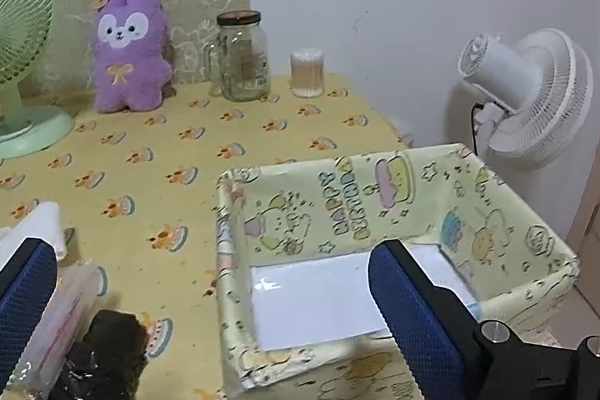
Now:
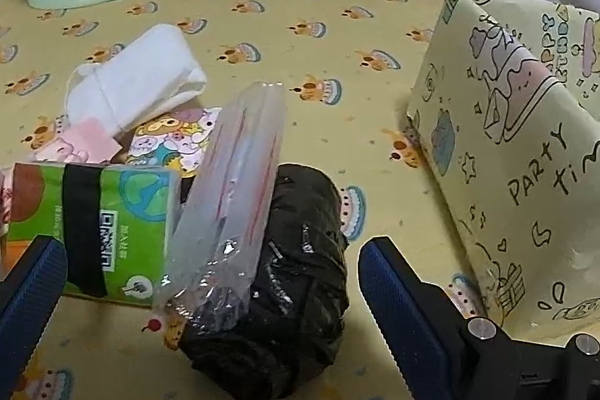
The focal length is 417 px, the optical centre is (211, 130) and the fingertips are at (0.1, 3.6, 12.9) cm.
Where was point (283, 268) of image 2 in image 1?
[75, 375]
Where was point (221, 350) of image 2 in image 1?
out of view
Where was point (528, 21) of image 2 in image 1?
[303, 183]
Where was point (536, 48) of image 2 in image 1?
[317, 202]
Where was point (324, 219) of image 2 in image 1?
[114, 347]
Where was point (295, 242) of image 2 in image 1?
[84, 362]
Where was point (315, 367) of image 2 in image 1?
out of view
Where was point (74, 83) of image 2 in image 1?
out of view
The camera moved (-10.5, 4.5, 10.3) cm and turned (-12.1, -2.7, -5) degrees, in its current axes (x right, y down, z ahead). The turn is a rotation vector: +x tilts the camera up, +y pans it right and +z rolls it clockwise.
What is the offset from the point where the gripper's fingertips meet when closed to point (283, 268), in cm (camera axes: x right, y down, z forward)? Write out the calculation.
In image 1: (75, 375)
Lens distortion: too large to triangulate
Estimated depth: about 13.4 cm
Right of the camera: about 2.4 cm
Down from the camera: about 4.7 cm
From the fingertips = (right, down, depth) - fingertips = (2.4, 4.7, 13.4) - (0.1, 3.6, 12.9) = (2.3, 1.1, 0.5) cm
Would the fingertips close on that exact spot? maybe
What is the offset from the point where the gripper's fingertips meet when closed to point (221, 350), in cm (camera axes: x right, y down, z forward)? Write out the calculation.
In image 1: out of view, so can't triangulate
Estimated depth: about 12.1 cm
Right of the camera: about 0.3 cm
Down from the camera: about 7.1 cm
From the fingertips = (right, down, depth) - fingertips = (0.3, 7.1, 12.1) - (0.1, 3.6, 12.9) = (0.2, 3.5, -0.8) cm
Would the fingertips close on that exact spot? no
